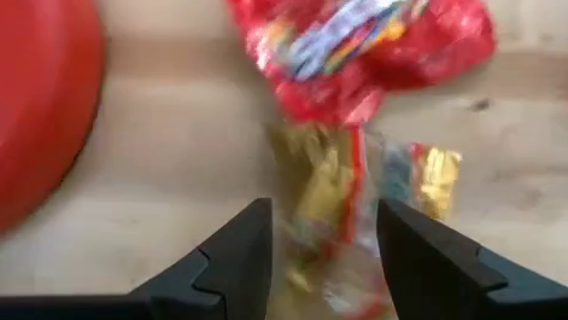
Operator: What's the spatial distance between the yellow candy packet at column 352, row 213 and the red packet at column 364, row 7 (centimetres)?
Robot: 6.5
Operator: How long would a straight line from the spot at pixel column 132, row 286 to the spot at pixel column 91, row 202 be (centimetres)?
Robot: 3.4
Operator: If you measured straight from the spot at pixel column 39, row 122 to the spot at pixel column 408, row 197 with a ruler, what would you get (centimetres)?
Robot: 11.8
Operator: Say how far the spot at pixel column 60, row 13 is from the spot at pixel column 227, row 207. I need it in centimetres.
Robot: 8.5
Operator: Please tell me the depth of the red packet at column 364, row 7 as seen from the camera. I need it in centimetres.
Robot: 12.3
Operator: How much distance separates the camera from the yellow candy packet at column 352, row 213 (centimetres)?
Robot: 12.3
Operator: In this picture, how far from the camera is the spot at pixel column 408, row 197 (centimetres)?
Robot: 12.5
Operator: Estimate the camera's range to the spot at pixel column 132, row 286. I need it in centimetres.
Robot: 14.4
